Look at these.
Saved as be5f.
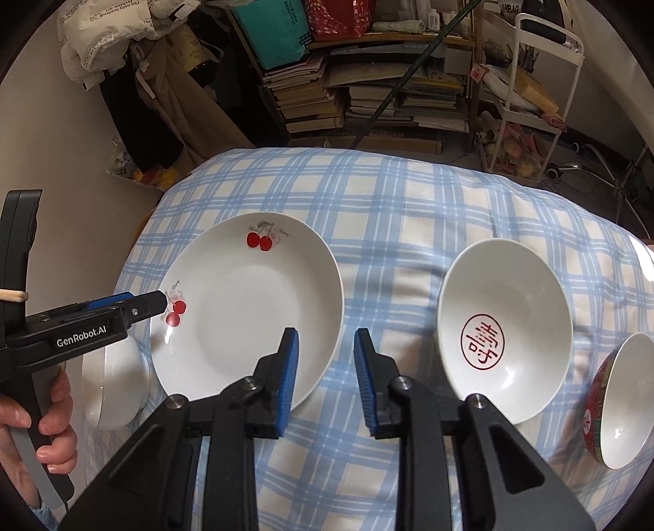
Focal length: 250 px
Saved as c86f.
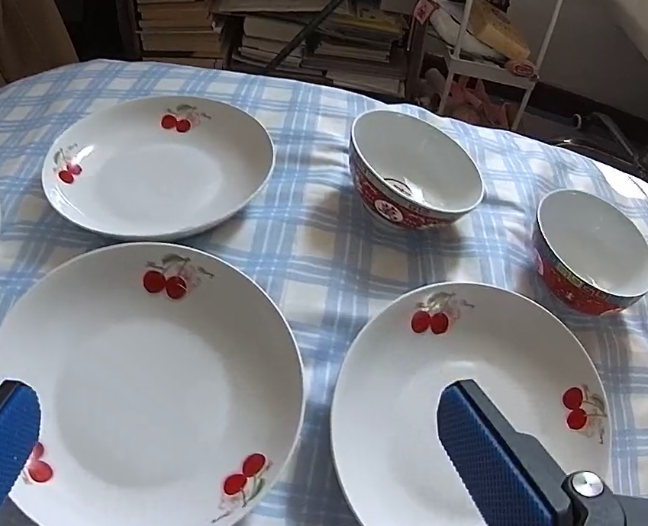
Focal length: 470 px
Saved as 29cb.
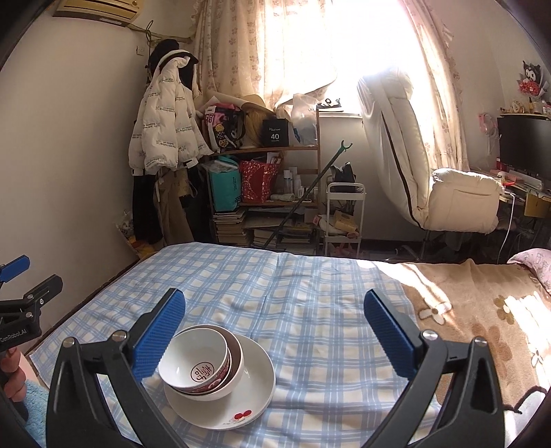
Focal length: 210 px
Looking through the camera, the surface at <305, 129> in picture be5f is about 79.8cm away.
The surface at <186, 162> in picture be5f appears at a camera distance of 78.0cm.
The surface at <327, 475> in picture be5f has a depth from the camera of 13.5cm.
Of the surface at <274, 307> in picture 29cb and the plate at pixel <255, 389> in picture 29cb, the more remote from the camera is the surface at <274, 307> in picture 29cb.
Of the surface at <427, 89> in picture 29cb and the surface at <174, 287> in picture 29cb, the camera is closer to the surface at <174, 287> in picture 29cb.
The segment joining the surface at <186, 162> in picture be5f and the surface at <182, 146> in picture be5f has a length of 6.9cm.
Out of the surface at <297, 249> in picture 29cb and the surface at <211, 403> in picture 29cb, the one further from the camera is the surface at <297, 249> in picture 29cb.
